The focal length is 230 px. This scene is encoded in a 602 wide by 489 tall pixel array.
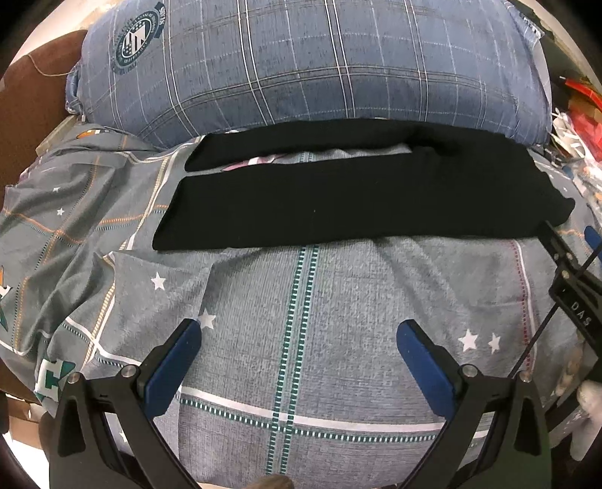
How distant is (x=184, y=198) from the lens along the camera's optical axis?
0.231 m

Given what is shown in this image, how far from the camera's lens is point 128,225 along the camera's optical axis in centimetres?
24.5

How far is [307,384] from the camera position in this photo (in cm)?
13.6

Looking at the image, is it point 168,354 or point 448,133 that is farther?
point 448,133

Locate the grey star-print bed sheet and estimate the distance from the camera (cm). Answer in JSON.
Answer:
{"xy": [301, 301], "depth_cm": 16.4}

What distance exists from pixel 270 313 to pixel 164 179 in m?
0.264

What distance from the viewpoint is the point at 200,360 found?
0.483ft

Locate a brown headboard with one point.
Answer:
[30, 102]

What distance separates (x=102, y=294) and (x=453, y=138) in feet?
1.567

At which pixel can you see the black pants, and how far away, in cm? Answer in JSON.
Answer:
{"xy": [350, 196], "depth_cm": 20.1}

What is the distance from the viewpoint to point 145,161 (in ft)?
1.173

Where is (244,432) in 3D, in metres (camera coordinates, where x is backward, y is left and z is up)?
(-0.121, 0.038, -0.125)

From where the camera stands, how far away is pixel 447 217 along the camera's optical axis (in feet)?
0.592

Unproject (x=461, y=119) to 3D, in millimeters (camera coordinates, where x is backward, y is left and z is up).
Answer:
(-336, -341, 278)

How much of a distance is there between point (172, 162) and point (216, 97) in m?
0.153

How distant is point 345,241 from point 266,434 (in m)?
0.158

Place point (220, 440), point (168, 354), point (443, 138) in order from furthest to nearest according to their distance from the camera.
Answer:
1. point (443, 138)
2. point (220, 440)
3. point (168, 354)

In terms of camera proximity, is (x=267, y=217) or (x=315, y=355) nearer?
(x=315, y=355)

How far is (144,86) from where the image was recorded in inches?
11.47

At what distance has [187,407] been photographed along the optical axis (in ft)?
0.423
